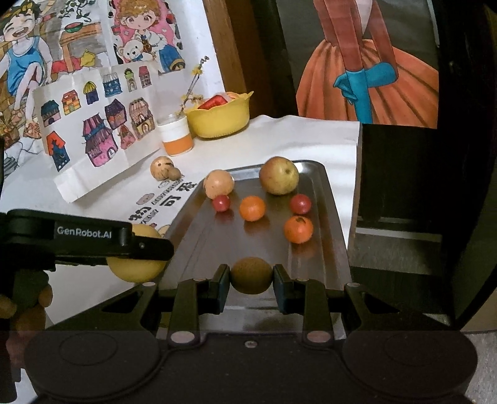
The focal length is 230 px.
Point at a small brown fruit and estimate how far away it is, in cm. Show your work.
Location: (251, 275)
Opposite edges: (251, 256), (251, 294)
Size in pixels = 294 - 256 = 38 px
Real size ~ 2.3 cm
Distance from the camera = focal length * real size / size in pixels = 230 * 2.3 / 38 = 13.9 cm
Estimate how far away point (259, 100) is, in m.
0.78
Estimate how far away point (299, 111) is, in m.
0.89
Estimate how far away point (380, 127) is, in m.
0.78
